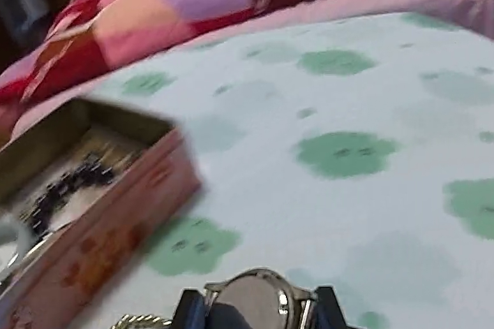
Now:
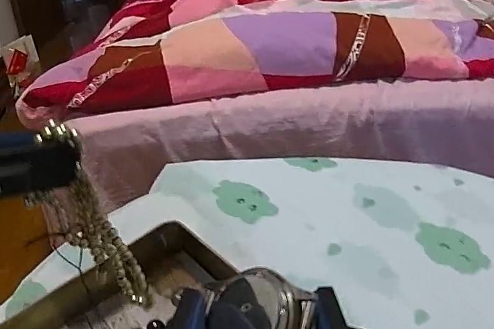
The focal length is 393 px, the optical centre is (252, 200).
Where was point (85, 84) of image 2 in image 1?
[33, 76]
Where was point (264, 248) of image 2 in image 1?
[162, 107]
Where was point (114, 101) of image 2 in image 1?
[59, 82]
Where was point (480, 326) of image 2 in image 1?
[370, 108]
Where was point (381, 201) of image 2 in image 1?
[266, 51]
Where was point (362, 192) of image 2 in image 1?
[249, 50]
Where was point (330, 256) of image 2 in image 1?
[219, 96]
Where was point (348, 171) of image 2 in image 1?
[237, 41]
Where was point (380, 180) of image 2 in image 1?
[267, 39]
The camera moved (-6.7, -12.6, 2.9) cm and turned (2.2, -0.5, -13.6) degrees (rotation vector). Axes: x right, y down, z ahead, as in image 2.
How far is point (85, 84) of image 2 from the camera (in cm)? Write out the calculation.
Match in image 1: (33, 76)
Lens distortion: too large to triangulate
Estimated depth ≈ 80.3 cm
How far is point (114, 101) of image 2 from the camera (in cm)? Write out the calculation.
Match in image 1: (59, 82)
Lens distortion: too large to triangulate
Estimated depth ≈ 80.2 cm
